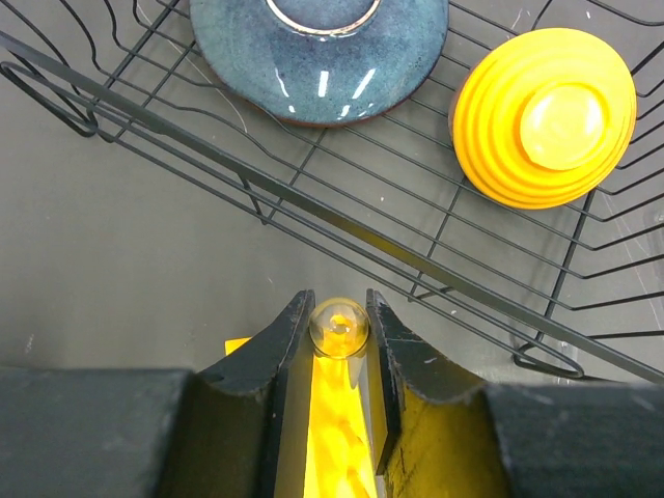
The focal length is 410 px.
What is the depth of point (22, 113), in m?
0.329
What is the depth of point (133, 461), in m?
0.030
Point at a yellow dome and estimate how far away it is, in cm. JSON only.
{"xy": [545, 118], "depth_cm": 25.4}
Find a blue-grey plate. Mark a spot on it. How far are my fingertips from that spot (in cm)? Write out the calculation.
Where the fingertips would meet: at (339, 301), depth ≈ 14.9 cm
Blue-grey plate: at (322, 62), depth ≈ 30.2 cm
Forward = object depth - fingertip depth = 30.2 - 14.9 = 15.3 cm
Right of the fingertips ≈ -1.2 cm
Down from the fingertips ≈ -15.9 cm
Straight-line distance = sqrt(forward^2 + right^2 + down^2) = sqrt(15.3^2 + (-1.2)^2 + (-15.9)^2) = 22.1 cm
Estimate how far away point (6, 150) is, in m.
0.320
